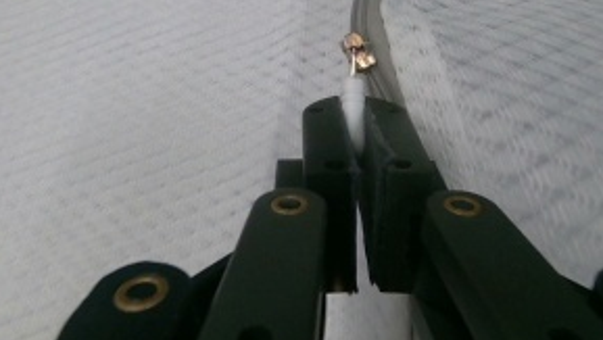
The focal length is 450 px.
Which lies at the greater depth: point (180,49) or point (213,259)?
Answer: point (180,49)
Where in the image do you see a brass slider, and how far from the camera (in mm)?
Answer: (357,53), 141 mm
